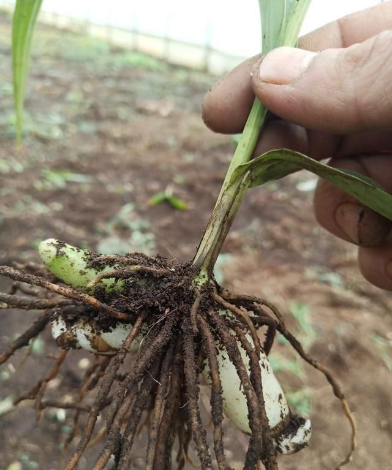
For the green leaf seen at (168, 200), is its width over 0.038 m?
[A] Yes [B] No
Answer: B
